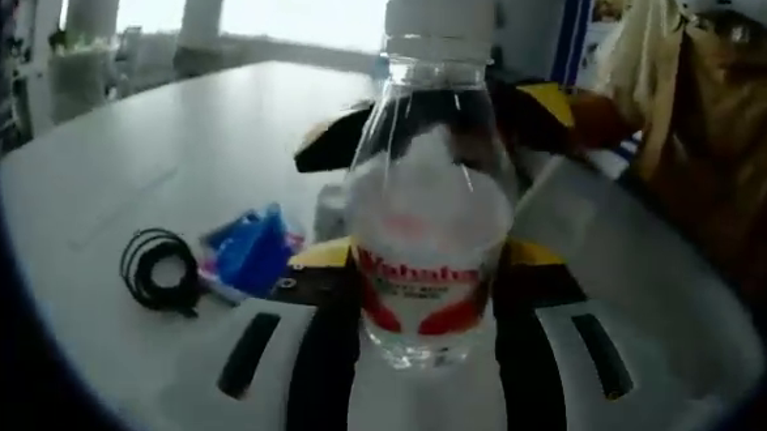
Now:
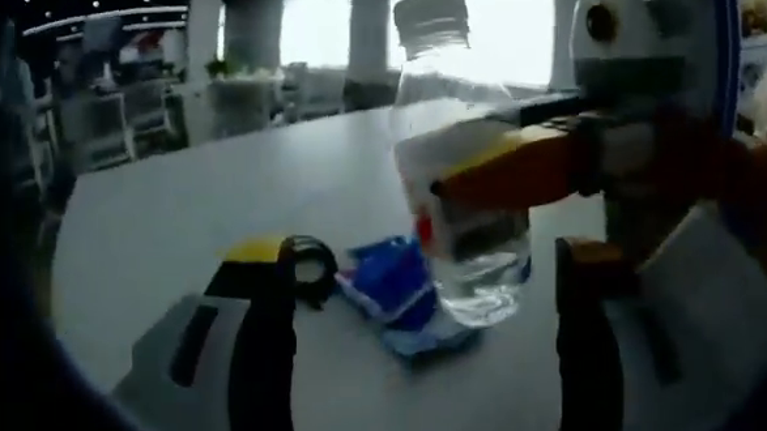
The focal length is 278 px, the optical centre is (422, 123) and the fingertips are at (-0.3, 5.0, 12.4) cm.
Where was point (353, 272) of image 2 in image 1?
[213, 263]
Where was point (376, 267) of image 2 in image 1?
[238, 253]
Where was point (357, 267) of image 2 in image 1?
[215, 256]
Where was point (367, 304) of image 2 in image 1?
[242, 300]
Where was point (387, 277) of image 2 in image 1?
[249, 263]
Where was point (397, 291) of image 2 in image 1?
[266, 278]
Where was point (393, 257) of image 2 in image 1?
[252, 239]
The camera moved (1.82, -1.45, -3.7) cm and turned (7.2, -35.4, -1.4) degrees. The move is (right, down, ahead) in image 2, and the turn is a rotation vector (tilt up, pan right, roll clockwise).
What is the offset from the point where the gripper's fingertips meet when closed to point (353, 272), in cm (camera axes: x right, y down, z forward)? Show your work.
Match in image 1: (213, 263)
Lens distortion: too large to triangulate
Estimated depth: about 31.8 cm
Right of the camera: about -9.0 cm
Down from the camera: about 19.4 cm
Offset = (right, down, depth) - fingertips = (-9.0, 19.4, 31.8) - (-0.3, 5.0, 12.4) = (-8.7, 14.4, 19.4) cm
If I closed now, would that point be between the fingertips? no
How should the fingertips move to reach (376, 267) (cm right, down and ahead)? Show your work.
Match in image 1: (238, 253)
Lens distortion: too large to triangulate
Estimated depth: about 30.9 cm
Right of the camera: about -5.6 cm
Down from the camera: about 17.8 cm
Offset = (right, down, depth) - fingertips = (-5.6, 17.8, 30.9) - (-0.3, 5.0, 12.4) = (-5.3, 12.8, 18.5) cm
If I closed now, would that point be between the fingertips? no
